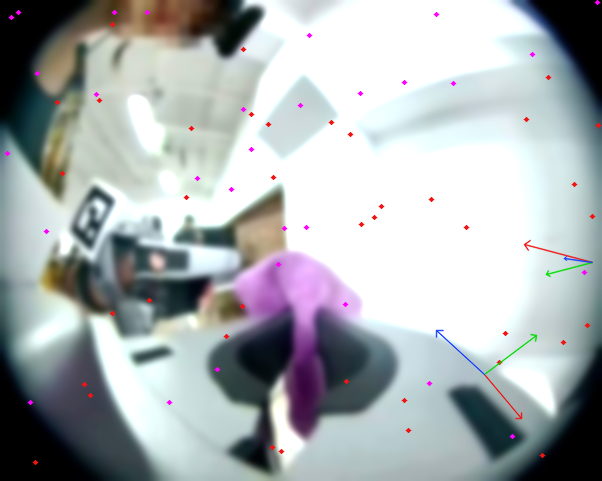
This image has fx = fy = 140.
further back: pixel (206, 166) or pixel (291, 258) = pixel (206, 166)
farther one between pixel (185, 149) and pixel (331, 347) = pixel (185, 149)
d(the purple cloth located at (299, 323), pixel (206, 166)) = 4.122 metres
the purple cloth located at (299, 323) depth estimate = 0.098 metres
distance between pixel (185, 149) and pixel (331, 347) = 3.689 metres
